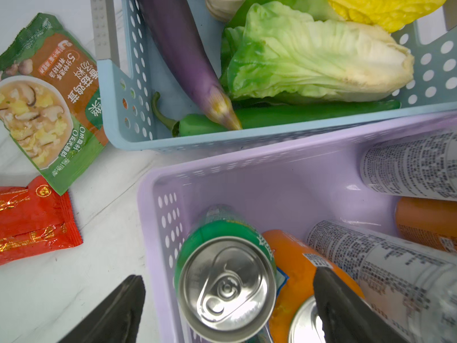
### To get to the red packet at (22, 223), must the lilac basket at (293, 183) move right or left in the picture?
Left.

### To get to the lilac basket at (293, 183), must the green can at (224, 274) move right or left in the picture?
Right.

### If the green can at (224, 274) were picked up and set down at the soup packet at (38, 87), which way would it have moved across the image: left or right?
Left.

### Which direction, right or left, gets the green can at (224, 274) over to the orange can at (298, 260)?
Right.

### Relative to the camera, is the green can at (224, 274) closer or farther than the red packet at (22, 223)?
Closer.

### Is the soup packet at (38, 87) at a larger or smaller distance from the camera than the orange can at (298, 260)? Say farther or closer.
Farther.

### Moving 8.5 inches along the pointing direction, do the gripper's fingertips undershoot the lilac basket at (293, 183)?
No.

